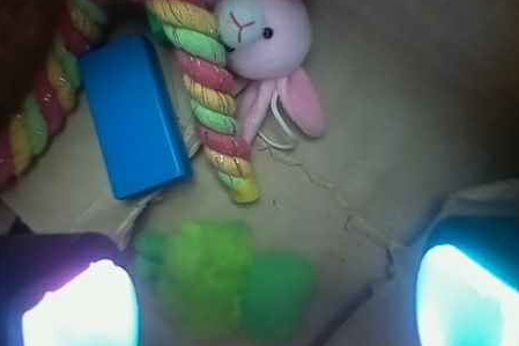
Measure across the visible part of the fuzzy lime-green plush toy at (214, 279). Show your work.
Physical size ≈ 7.7 cm
Edge pixels: (140, 276), (315, 284)
Size in the image = √((315 - 140)² + (284 - 276)²) = 175 px
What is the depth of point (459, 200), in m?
0.17
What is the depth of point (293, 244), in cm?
18.1
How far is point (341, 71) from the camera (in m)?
0.18
